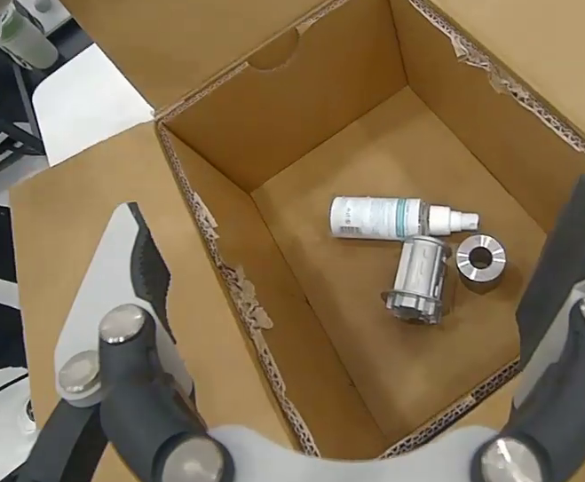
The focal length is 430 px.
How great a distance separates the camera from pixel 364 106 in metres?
0.457

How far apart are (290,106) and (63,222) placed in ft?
0.679

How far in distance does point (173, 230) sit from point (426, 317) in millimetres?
205

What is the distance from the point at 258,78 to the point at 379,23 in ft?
0.407

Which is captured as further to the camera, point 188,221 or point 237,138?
point 237,138

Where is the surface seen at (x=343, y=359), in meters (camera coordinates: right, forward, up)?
(0.044, 0.406, -0.109)

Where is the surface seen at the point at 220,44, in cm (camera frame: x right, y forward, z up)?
(-6.4, 35.1, 15.5)

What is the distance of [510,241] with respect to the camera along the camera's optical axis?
0.371 metres

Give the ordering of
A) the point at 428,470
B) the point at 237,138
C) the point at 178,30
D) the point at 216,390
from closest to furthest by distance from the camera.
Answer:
the point at 428,470 → the point at 216,390 → the point at 178,30 → the point at 237,138

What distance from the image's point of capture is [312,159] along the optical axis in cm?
47.8

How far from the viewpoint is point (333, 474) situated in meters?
0.066

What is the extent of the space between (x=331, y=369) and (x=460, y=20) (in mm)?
288

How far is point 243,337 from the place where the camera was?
0.278m

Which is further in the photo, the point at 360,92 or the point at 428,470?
the point at 360,92

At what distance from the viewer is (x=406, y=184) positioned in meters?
0.425

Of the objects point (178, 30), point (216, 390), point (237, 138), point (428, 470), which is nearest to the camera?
point (428, 470)

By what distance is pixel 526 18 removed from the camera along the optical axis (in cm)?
25.3

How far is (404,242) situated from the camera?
1.232 feet

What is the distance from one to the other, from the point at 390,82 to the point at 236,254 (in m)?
0.244

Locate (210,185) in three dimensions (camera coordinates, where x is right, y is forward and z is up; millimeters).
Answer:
(-74, 399, 43)

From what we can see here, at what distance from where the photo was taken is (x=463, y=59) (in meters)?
0.287

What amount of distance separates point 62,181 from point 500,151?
351 mm

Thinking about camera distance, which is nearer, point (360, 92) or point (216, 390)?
point (216, 390)
